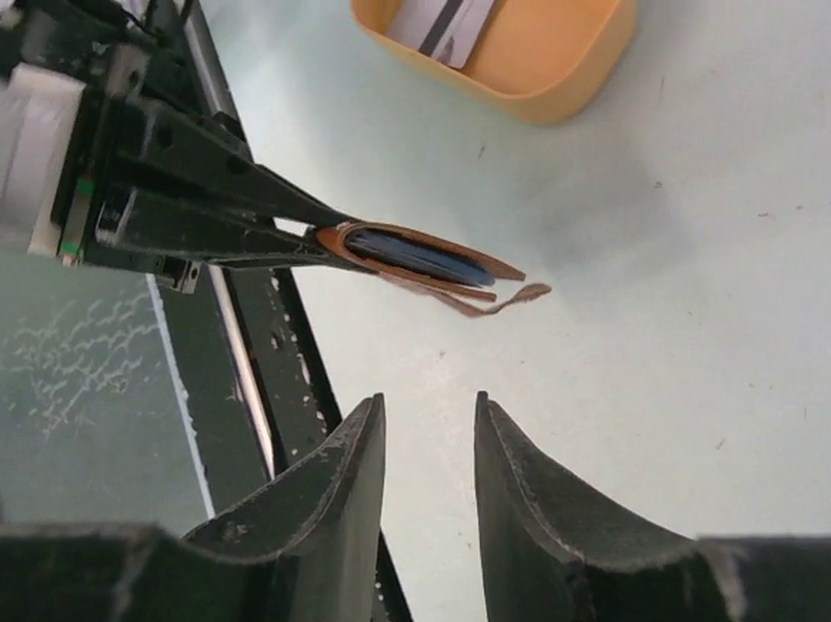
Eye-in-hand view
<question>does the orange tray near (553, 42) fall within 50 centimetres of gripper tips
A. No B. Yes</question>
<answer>B</answer>
